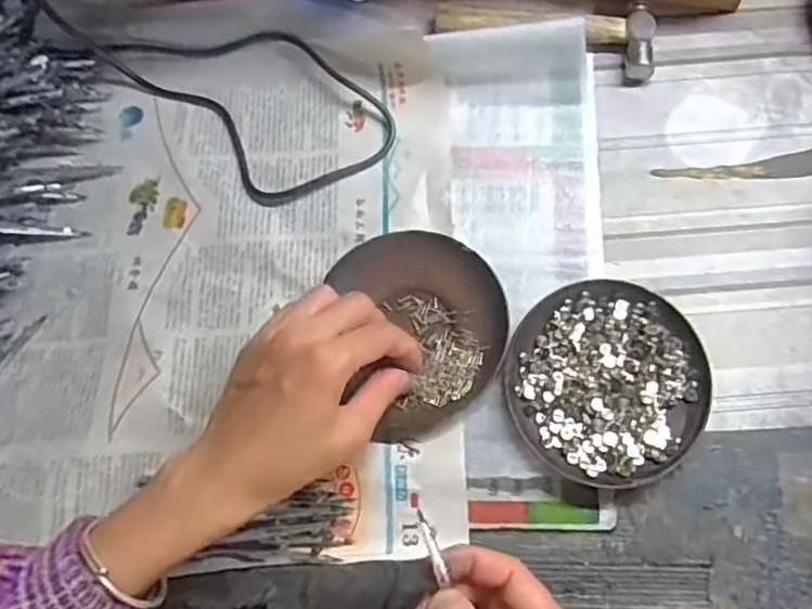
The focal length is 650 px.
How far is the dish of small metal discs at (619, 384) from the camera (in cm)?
37.8
